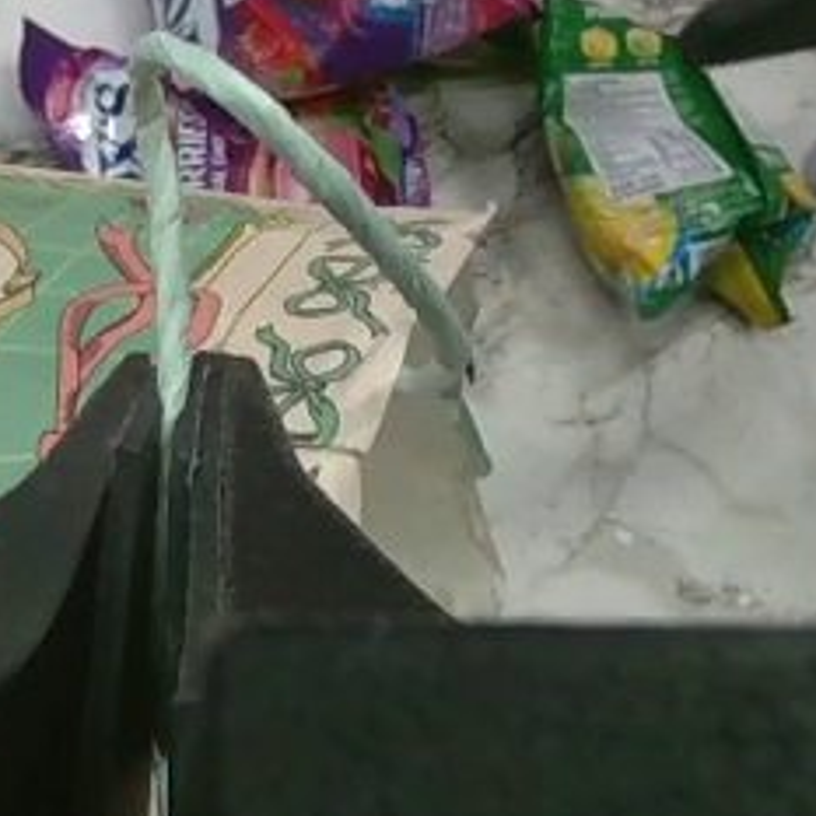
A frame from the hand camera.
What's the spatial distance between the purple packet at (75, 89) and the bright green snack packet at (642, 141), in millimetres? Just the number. 211
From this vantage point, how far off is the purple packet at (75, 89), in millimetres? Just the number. 507
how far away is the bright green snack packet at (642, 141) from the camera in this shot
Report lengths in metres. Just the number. 0.508
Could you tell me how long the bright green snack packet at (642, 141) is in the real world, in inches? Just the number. 4.5
